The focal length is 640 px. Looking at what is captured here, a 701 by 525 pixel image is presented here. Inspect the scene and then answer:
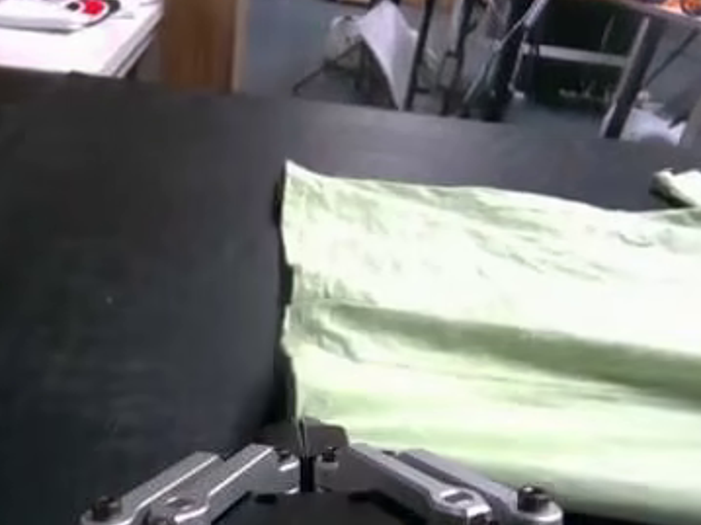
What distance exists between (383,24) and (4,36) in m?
2.804

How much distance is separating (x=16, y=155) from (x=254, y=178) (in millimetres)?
173

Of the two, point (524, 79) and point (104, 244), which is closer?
point (104, 244)

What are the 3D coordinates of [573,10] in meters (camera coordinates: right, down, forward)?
(1.269, -1.449, 3.910)

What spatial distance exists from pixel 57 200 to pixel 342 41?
12.355 ft

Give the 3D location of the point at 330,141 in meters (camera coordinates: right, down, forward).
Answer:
(-0.018, -0.104, 0.559)

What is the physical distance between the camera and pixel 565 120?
3666 mm

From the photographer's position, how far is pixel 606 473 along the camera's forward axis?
0.833ft

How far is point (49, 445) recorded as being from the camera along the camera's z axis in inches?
9.08

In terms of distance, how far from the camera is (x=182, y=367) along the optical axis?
0.927 feet

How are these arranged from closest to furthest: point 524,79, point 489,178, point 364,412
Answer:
point 364,412, point 489,178, point 524,79

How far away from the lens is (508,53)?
7.408 feet

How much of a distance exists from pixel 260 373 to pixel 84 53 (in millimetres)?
574

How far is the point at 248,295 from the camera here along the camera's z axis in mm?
342

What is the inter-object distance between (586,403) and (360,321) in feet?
0.359

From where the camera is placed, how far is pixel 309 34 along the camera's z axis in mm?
4652

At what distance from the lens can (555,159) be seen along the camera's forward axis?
613mm

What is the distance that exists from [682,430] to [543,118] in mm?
3570

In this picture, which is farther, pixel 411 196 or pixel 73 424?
pixel 411 196

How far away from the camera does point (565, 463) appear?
255mm

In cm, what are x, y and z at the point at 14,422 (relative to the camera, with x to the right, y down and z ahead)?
(-13.2, 6.3, 23.6)

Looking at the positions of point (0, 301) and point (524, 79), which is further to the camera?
point (524, 79)

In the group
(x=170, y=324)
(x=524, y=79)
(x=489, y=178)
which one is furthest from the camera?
(x=524, y=79)
